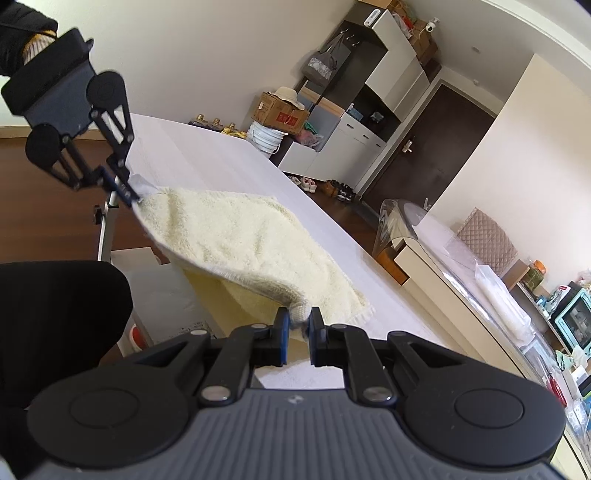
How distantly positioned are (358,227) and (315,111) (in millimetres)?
1257

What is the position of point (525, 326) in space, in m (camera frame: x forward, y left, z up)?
(0.361, -0.423, -0.141)

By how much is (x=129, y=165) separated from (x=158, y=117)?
171.0cm

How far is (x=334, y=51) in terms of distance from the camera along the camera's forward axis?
201.2cm

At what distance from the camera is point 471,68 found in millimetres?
2150

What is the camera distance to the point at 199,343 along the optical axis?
0.264ft

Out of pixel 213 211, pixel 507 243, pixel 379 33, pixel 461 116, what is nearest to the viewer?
pixel 213 211

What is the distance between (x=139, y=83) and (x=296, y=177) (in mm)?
1671

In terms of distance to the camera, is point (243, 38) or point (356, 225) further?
point (356, 225)

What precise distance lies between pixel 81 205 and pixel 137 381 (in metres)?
1.370

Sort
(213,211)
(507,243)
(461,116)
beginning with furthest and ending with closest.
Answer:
(461,116), (507,243), (213,211)

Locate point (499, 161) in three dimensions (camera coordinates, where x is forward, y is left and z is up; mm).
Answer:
(1421, -1378, 607)

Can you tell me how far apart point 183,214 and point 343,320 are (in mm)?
215

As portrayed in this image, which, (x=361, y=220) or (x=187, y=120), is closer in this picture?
(x=187, y=120)

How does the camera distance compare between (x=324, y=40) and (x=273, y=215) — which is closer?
(x=273, y=215)

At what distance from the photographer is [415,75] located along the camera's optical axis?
2416 millimetres

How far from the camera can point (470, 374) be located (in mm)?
54

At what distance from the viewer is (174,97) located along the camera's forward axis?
1.561m

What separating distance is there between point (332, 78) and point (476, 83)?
75.86 inches

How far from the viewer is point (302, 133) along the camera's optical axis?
227.8 centimetres

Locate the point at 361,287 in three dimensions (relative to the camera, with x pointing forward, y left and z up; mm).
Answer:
(401, -96, -56)

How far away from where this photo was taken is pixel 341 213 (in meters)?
2.859

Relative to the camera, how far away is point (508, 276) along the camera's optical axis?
1.318 metres
